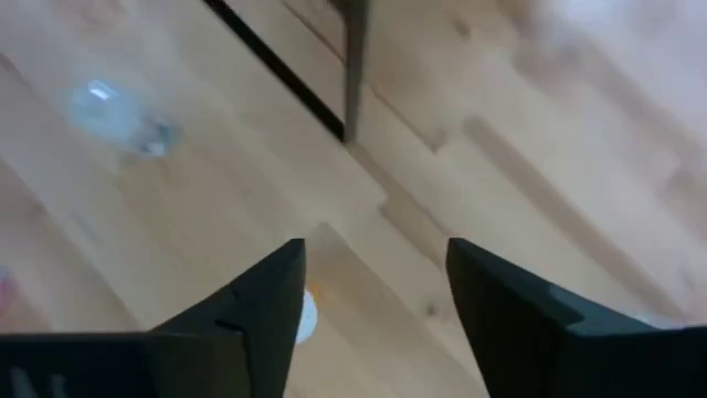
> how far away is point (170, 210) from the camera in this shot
24.8 centimeters
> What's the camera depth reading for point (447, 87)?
25.7 centimeters
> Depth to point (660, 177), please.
25.0 centimeters
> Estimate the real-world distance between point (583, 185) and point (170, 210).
28.7 centimeters
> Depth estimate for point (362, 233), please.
24.5 centimeters
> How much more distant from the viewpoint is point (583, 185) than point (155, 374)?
21.3 centimeters
